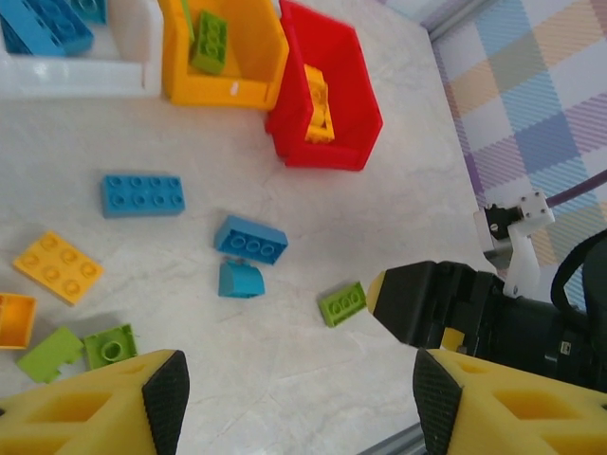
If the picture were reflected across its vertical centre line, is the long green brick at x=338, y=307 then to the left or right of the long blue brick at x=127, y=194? Left.
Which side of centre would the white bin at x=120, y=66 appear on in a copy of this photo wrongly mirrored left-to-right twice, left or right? Left.
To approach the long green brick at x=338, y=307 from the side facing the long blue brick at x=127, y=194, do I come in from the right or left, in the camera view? Left.
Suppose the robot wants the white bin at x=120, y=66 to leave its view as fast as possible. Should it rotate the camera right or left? Right.
